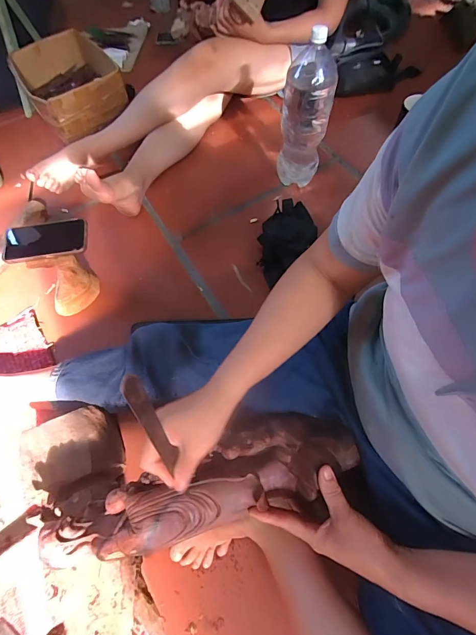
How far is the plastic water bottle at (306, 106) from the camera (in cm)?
77.6
